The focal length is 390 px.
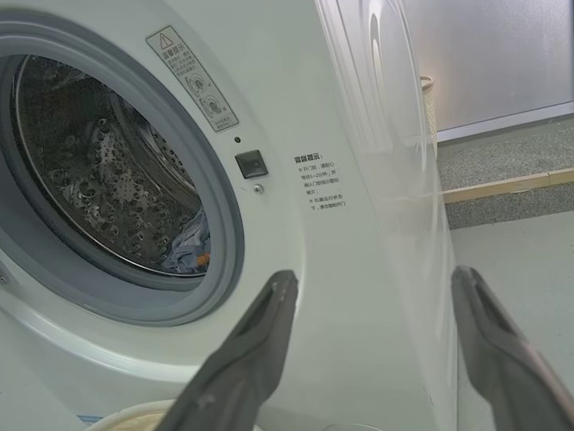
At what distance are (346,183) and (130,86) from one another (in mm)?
190

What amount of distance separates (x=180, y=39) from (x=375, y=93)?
163mm

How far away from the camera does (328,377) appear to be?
0.442 metres

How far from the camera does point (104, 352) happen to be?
0.591 meters

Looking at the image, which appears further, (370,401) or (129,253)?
(129,253)

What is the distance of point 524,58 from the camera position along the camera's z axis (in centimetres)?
102.2

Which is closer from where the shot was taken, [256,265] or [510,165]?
[256,265]

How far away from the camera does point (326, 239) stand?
34.3cm

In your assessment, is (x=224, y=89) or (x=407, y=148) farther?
(x=407, y=148)

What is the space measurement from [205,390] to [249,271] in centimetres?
35.3

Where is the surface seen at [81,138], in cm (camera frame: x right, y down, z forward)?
(-27.3, -10.3, 60.2)

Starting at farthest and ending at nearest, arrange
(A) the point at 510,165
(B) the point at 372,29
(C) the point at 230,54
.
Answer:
1. (A) the point at 510,165
2. (B) the point at 372,29
3. (C) the point at 230,54

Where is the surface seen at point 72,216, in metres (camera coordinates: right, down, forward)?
(-0.282, 0.002, 0.595)

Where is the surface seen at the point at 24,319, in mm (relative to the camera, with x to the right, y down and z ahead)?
(-342, 138, 593)

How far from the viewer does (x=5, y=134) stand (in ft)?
1.711

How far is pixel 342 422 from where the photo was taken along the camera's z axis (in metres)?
0.481

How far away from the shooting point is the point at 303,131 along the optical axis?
0.300m

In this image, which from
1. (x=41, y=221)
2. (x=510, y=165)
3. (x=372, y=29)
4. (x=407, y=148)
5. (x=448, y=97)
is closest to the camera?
(x=372, y=29)

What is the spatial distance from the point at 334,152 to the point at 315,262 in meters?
0.110

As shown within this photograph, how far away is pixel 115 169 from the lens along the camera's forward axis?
0.625 meters

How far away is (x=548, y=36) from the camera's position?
3.185 ft

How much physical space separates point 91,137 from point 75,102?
0.155ft

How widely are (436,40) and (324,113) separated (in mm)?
986
